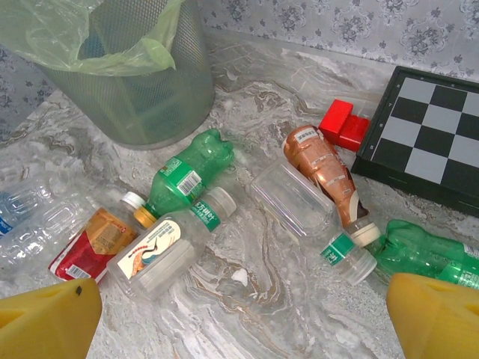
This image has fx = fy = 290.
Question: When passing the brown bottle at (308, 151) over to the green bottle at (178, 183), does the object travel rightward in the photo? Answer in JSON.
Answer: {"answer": "no"}

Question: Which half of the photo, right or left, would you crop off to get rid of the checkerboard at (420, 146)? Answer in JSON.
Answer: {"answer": "right"}

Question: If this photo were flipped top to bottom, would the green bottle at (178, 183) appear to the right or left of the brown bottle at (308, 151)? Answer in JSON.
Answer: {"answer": "left"}

